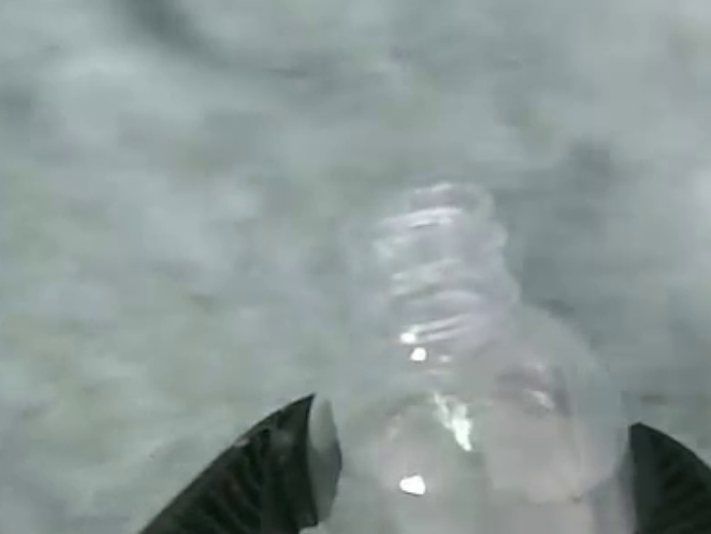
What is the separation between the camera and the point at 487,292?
0.12 meters

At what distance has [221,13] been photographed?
11.2 cm

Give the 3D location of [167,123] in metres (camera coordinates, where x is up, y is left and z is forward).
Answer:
(0.020, 0.026, 0.120)

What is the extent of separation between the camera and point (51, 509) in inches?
6.21

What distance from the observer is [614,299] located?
119 mm

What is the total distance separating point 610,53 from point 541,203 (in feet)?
0.07

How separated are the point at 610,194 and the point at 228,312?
0.202 ft

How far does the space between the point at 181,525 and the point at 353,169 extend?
5.2 cm

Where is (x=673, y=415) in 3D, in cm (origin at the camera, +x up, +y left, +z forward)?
(-2.4, -5.1, 12.5)

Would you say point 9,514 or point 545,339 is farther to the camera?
point 9,514

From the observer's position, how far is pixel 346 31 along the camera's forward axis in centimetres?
10.9

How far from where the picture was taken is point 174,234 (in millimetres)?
127

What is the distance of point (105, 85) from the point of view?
11.9cm

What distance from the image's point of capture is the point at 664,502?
103 mm

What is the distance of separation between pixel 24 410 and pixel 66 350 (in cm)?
1.6

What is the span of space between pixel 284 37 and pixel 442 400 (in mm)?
55

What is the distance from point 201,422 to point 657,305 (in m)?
0.08

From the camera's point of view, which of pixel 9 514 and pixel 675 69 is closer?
pixel 675 69

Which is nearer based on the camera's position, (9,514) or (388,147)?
(388,147)

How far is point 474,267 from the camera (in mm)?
116

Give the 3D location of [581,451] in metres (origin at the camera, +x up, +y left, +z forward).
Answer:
(-0.027, -0.033, 0.116)
